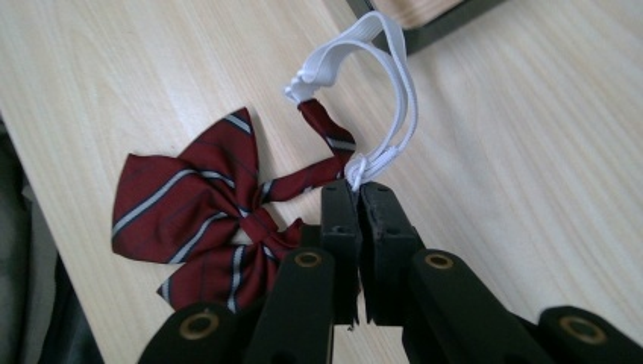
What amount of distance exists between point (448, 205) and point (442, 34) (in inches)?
3.82

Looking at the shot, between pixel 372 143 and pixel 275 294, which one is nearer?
pixel 275 294

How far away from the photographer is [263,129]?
19.6 cm

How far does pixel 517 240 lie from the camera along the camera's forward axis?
0.582ft

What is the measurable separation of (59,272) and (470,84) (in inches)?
13.92

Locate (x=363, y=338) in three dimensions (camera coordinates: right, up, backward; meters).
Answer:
(0.023, -0.087, -0.181)

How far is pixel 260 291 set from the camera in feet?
0.573

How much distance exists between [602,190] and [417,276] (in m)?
0.171

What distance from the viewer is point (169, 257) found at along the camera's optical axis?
0.183m

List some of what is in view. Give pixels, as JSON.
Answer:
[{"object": "dark red striped bow tie", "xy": [199, 210]}]

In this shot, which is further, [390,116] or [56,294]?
[56,294]

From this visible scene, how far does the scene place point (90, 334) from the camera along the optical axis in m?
0.297

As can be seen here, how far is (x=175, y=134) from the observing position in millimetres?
201

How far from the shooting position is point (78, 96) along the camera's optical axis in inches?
8.27

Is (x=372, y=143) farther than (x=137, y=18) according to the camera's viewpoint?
No

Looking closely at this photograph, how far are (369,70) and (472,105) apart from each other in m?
0.062

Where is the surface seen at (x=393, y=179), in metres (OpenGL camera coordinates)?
(0.041, 0.001, -0.187)

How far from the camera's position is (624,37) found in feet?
0.590
